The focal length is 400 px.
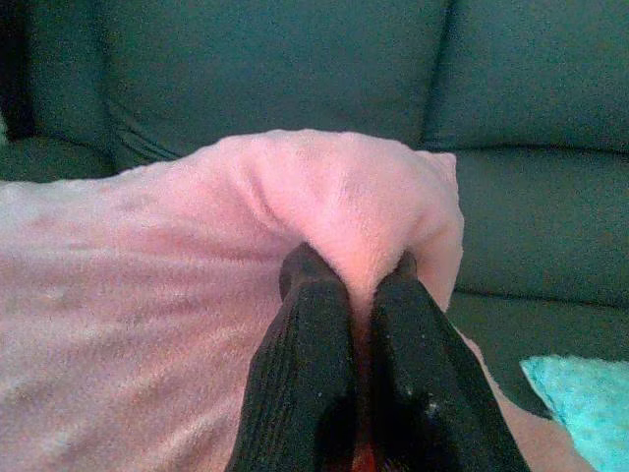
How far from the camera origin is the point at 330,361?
0.200 ft

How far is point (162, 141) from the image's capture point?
1.987 ft

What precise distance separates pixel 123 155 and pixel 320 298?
66.5cm

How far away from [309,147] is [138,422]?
78 millimetres

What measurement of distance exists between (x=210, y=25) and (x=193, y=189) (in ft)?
1.64

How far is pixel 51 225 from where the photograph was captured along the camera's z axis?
12.5cm

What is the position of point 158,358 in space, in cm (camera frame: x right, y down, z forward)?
(-3.8, 3.1, 9.5)

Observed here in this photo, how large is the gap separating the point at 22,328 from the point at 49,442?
0.101 ft

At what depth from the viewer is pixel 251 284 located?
0.11 metres

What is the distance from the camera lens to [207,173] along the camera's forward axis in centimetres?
12.6

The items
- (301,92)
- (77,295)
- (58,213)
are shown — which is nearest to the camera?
(77,295)

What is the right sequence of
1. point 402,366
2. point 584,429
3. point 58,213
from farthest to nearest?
1. point 584,429
2. point 58,213
3. point 402,366

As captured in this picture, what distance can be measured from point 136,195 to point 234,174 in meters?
0.04

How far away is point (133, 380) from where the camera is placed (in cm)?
9.1

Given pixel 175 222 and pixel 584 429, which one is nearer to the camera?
pixel 175 222

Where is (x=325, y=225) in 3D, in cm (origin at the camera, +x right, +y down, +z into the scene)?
(0.2, -0.1, 9.0)

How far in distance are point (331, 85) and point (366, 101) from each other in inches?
2.18

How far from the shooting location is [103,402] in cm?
8.7

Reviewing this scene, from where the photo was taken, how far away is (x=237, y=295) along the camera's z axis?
0.11 metres

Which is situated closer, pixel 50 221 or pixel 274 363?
pixel 274 363

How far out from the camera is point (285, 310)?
7.3 cm

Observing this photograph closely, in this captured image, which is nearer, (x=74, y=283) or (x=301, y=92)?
(x=74, y=283)

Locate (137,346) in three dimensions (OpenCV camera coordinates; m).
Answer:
(-0.044, 0.028, 0.097)
